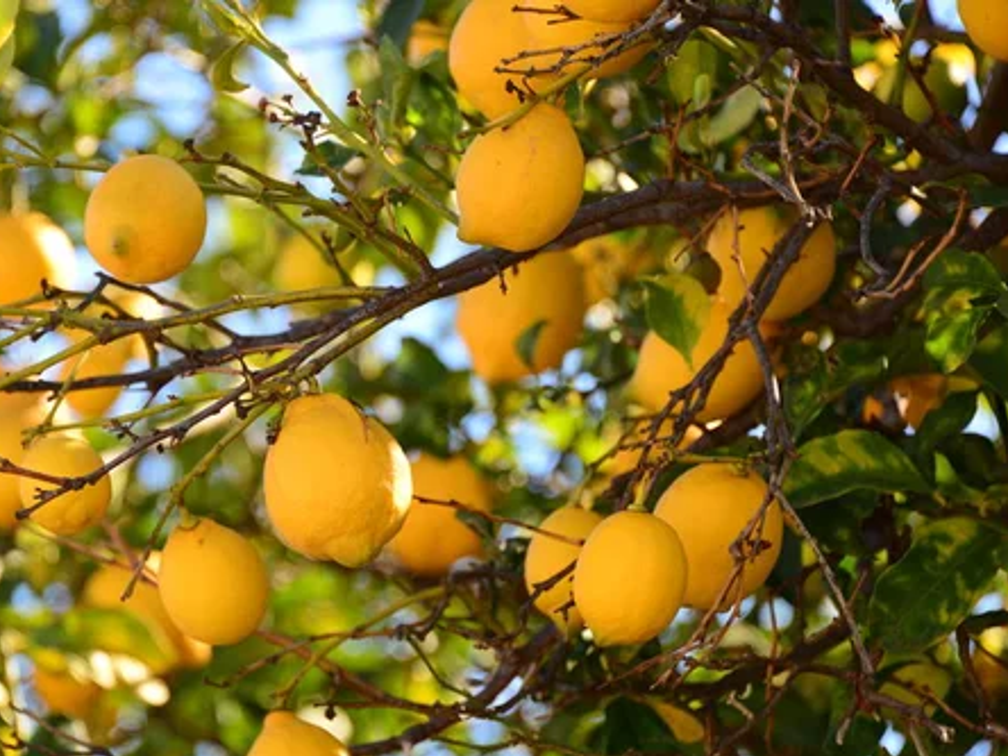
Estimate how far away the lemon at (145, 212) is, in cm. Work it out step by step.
Edges: (145, 154), (145, 285)
Physical span ≈ 7.0 cm
Span in the image = 285 - 154 = 131 px
Focal length ≈ 4560 px
Distance = focal length × physical span / span in the image = 4560 × 7.0 / 131 = 243.7 cm
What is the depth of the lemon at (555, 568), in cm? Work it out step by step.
Edges: (578, 506), (555, 624)
Physical span ≈ 6.5 cm
Span in the image = √((578 - 555)² + (624 - 506)²) = 120 px
Distance = focal length × physical span / span in the image = 4560 × 6.5 / 120 = 247.0 cm
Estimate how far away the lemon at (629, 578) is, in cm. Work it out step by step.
Edges: (629, 510), (629, 646)
Physical span ≈ 7.0 cm
Span in the image = 646 - 510 = 136 px
Distance = focal length × physical span / span in the image = 4560 × 7.0 / 136 = 234.7 cm
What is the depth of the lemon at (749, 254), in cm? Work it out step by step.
Edges: (706, 250), (836, 250)
Physical span ≈ 7.4 cm
Span in the image = 836 - 706 = 130 px
Distance = focal length × physical span / span in the image = 4560 × 7.4 / 130 = 259.6 cm
